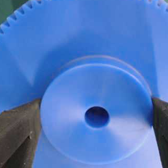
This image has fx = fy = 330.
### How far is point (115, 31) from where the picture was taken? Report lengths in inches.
6.3

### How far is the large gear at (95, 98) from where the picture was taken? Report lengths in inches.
6.1

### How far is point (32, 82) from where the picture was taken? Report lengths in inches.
6.7

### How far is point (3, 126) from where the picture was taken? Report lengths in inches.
4.8

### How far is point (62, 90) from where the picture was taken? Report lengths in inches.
6.1

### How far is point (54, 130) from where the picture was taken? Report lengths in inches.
6.4

